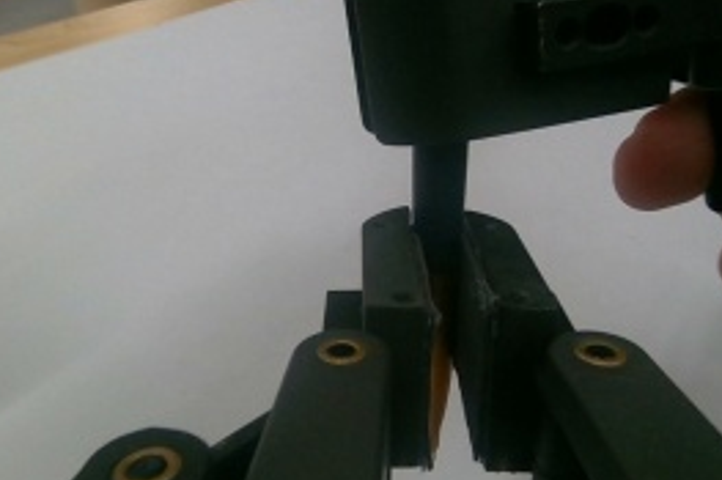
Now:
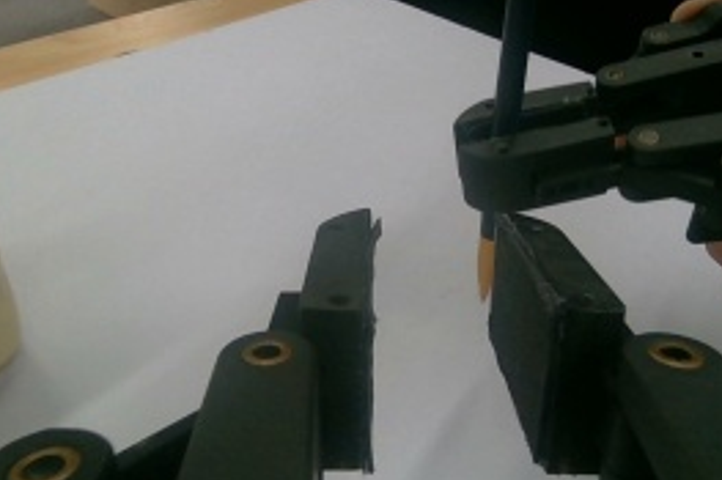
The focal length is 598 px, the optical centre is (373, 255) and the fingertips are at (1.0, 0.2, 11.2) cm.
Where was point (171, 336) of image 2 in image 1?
[82, 346]
